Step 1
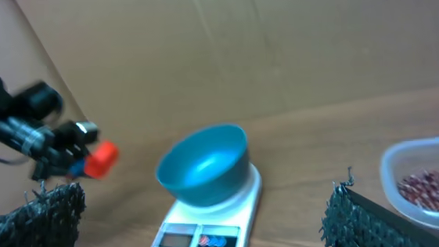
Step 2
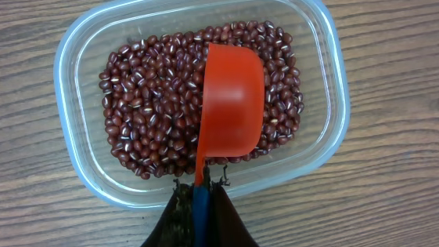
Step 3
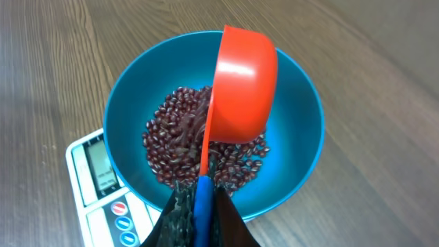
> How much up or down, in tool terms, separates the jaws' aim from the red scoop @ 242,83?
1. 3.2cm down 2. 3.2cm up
2
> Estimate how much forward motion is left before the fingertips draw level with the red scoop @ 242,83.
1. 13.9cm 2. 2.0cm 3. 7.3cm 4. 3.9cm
4
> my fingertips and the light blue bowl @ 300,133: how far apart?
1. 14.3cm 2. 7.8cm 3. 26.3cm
1
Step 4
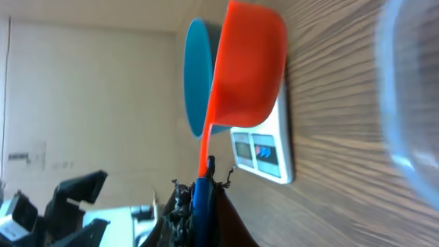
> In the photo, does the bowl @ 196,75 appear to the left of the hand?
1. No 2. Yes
2
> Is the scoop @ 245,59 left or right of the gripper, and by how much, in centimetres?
1.6cm right
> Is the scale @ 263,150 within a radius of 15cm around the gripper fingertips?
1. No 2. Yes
1
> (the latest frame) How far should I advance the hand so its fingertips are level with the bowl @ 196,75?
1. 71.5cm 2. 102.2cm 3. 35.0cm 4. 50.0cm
3
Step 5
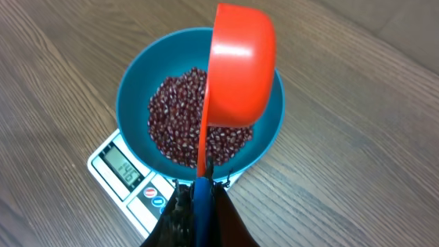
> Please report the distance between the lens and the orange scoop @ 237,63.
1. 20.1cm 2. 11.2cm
2
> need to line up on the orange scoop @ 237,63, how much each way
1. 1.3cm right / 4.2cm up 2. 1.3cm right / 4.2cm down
1
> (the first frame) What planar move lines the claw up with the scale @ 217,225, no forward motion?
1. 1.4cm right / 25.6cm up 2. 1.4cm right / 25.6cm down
2
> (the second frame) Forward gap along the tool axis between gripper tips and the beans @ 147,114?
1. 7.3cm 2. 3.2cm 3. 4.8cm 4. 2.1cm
1
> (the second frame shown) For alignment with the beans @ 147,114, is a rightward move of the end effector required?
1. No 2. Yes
1
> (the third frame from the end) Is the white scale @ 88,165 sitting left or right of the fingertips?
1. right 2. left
2
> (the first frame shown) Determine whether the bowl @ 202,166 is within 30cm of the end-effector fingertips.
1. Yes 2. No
2
